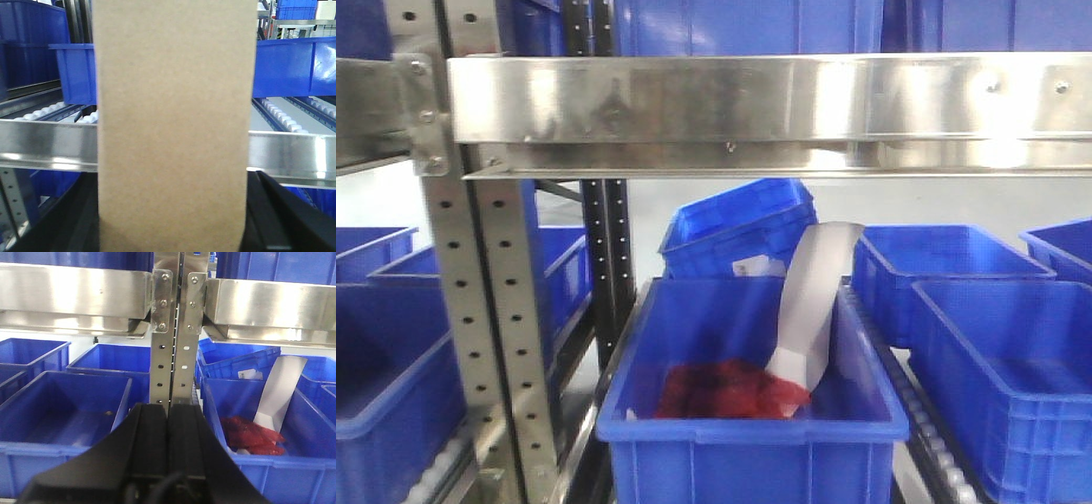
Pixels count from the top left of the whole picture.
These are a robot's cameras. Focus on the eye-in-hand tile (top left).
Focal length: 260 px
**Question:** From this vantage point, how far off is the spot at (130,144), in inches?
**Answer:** 3.1

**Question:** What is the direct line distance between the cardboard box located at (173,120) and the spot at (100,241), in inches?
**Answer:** 1.8

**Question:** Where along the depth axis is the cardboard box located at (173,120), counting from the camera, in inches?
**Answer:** 3.0

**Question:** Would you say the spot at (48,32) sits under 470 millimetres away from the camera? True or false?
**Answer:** False.

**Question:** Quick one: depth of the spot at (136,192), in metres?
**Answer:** 0.082

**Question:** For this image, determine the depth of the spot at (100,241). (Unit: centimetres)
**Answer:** 8.5

